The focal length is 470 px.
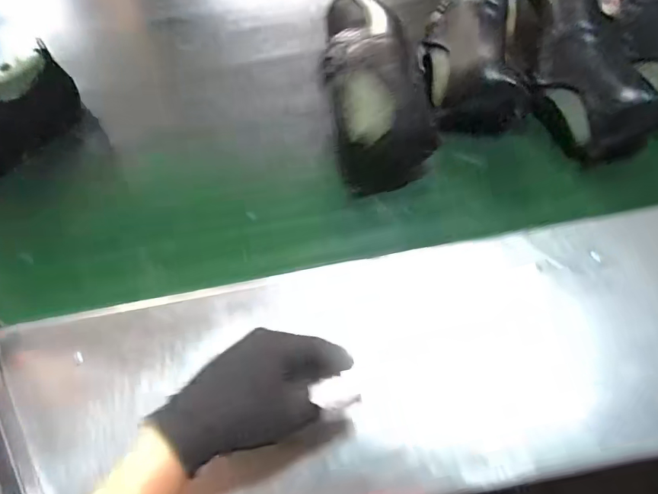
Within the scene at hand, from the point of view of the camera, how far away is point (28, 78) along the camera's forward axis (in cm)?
54.6

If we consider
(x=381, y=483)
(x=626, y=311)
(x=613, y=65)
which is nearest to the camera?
(x=381, y=483)

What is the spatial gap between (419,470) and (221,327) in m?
0.221

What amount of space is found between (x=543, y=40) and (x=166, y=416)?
0.586 metres

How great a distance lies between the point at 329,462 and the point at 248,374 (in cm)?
13.1

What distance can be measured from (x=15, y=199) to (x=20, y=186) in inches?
0.66

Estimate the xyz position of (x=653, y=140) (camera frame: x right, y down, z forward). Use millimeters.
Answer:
(368, -120, 545)

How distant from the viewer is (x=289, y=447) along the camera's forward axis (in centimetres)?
40.4

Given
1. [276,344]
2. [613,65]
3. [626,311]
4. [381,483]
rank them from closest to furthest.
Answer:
[276,344], [381,483], [626,311], [613,65]

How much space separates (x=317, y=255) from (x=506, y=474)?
0.288 m

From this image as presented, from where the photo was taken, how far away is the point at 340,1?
624 mm

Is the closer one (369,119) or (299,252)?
(369,119)

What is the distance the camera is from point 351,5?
614 mm

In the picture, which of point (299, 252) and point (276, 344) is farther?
point (299, 252)

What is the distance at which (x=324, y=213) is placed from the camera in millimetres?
545

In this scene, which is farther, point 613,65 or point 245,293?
point 613,65

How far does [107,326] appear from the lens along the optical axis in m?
0.444

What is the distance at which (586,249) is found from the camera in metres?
0.475

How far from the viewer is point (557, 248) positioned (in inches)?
18.75

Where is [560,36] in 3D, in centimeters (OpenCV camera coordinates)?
(27.3, -24.7, 56.6)

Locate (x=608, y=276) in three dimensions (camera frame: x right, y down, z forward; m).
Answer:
(0.270, 0.029, 0.459)

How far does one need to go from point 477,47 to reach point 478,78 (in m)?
0.036

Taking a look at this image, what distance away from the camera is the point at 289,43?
2.122ft
